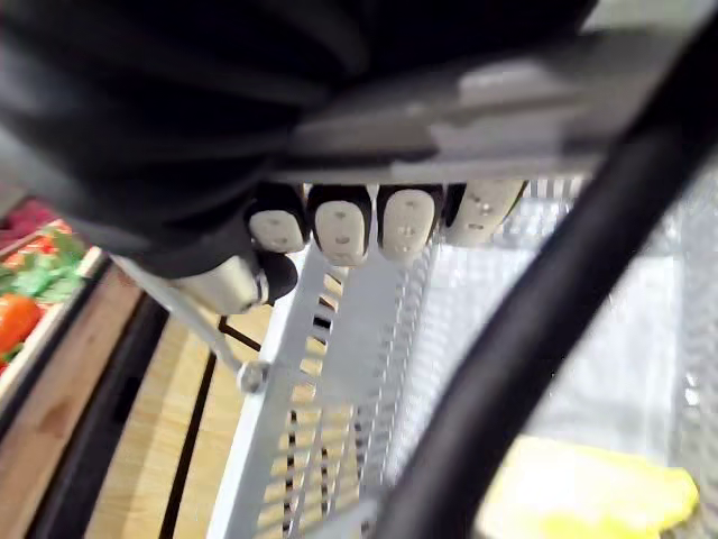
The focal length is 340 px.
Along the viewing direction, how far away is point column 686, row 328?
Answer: approximately 25.1 centimetres
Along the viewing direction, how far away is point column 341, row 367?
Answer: approximately 22.9 centimetres
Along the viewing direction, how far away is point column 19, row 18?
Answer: approximately 3.6 centimetres
